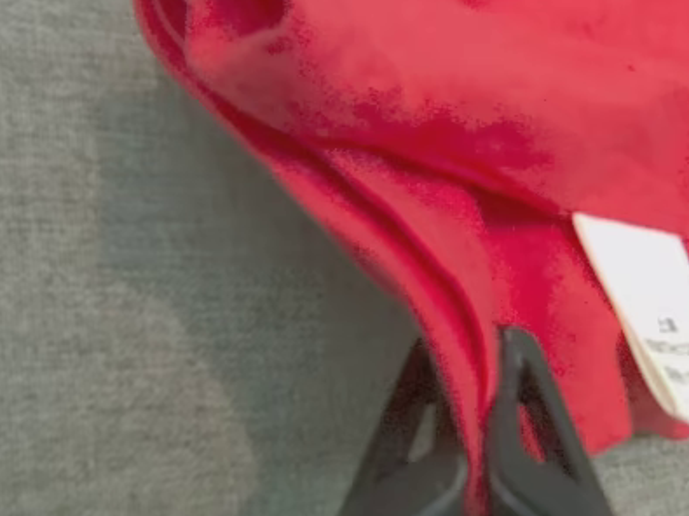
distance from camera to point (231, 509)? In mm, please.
116 mm
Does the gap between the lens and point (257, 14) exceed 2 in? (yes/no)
Yes
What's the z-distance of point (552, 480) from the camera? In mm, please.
78 mm
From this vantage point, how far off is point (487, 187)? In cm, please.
12.6 cm
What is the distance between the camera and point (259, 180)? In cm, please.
13.5 cm
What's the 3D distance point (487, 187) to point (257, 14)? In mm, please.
40 mm
